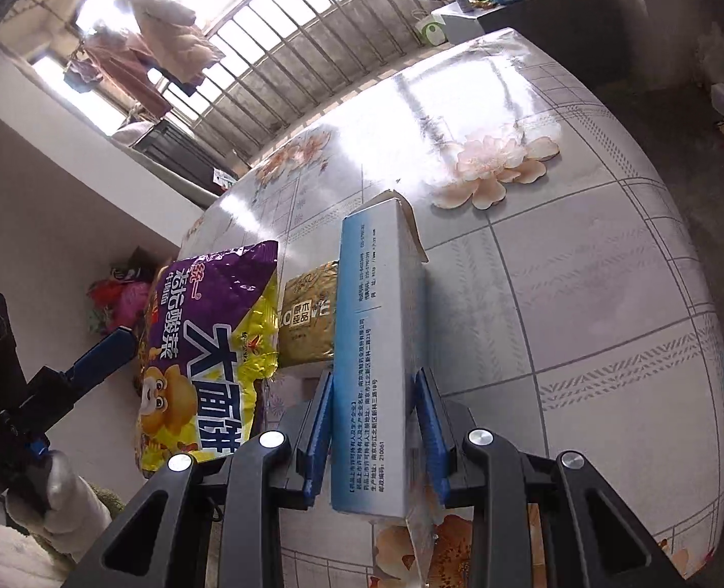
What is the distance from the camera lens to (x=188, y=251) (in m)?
0.562

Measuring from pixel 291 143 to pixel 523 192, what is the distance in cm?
40.9

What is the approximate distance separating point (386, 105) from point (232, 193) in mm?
339

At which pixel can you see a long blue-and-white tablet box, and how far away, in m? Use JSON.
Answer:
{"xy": [376, 335], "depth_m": 0.114}

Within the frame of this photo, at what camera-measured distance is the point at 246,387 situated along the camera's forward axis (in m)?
0.193

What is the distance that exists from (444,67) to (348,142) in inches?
6.71

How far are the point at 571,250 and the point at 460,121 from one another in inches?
7.07

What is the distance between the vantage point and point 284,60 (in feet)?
5.689

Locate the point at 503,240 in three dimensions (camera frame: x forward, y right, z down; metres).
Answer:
(0.183, 0.089, -0.035)

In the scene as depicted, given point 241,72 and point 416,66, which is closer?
point 416,66

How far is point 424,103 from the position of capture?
307 millimetres

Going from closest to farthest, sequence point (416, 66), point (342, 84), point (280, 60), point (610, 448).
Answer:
1. point (610, 448)
2. point (416, 66)
3. point (280, 60)
4. point (342, 84)

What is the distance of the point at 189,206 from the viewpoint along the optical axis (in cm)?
138.5

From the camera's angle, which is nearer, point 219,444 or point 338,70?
point 219,444

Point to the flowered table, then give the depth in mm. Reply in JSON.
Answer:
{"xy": [579, 284], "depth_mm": 142}

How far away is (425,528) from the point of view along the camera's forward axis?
0.381 feet

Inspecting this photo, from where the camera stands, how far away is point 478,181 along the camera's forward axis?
21.5 cm

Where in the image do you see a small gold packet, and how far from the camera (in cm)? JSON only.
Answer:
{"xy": [307, 313], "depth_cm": 20.8}

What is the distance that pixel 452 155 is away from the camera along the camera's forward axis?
244 mm

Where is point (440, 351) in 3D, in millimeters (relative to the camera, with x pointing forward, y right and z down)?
(177, 46, 33)
